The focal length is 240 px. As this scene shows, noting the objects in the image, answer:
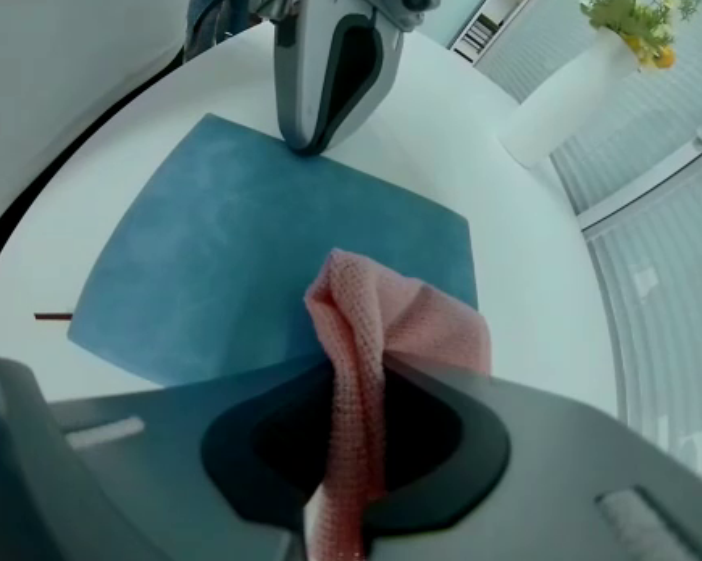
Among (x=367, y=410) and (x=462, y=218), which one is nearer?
(x=367, y=410)

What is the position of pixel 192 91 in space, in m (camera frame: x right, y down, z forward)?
(-0.125, -0.139, 0.132)

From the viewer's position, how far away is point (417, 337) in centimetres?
11.6

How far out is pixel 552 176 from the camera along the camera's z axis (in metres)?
0.358

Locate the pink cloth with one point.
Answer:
(383,328)

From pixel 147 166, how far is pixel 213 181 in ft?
0.151

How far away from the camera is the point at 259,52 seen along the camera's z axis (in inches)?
6.71

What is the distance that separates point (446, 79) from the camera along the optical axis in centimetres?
32.2

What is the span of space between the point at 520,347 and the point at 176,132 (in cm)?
29.3

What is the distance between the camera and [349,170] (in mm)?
153

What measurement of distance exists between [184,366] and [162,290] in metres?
0.034

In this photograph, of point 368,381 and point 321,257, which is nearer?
point 368,381

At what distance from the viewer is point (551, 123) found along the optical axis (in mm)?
238

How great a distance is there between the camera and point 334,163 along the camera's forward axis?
15.0cm

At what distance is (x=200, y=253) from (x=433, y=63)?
51.2cm

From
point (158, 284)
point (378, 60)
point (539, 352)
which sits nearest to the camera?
point (158, 284)

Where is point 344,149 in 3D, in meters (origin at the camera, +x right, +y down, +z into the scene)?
(-0.005, -0.099, 0.166)

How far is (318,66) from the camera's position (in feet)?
0.319
